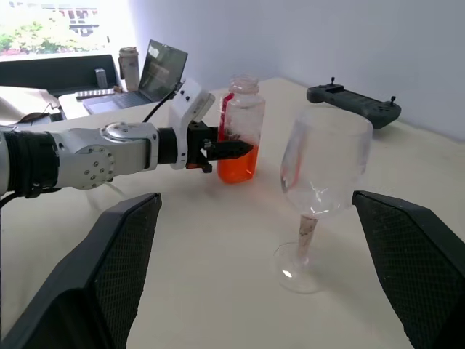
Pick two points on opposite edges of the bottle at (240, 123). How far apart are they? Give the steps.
Real span ≈ 15.4 cm
Endpoints: (234, 183), (246, 75)
Apparent span = √((246 - 234)² + (183 - 75)²) = 109 px
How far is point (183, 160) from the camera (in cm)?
37.3
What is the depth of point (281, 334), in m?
0.25
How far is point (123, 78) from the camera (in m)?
1.15
